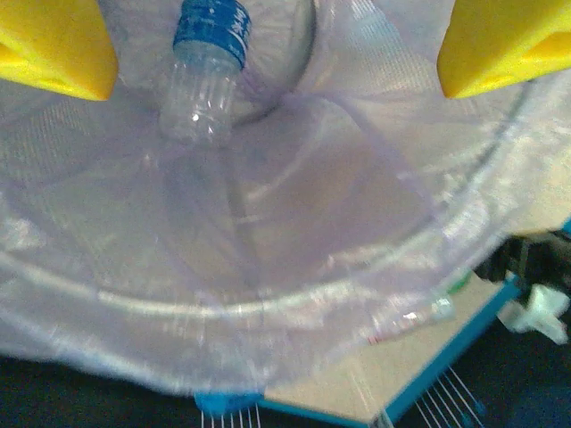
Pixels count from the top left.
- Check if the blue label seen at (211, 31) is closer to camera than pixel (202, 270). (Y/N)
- N.
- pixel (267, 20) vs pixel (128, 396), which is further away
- Pixel (128, 396).
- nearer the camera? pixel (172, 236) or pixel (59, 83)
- Pixel (59, 83).
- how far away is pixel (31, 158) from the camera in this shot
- 160 mm.
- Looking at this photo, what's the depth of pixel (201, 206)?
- 216 mm.
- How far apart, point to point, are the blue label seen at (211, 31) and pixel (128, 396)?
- 514 mm.
